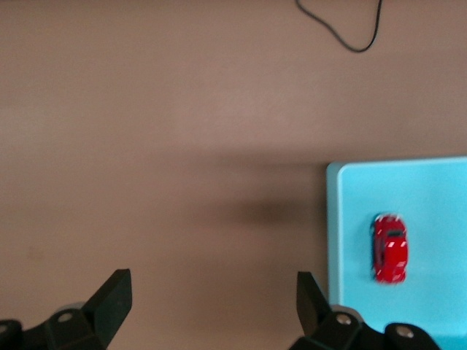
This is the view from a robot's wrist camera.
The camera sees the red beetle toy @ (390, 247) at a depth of 16 inches.
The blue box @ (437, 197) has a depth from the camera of 17 inches.
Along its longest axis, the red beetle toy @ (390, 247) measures 4 inches.
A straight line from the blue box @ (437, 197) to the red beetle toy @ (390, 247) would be 4 inches long.
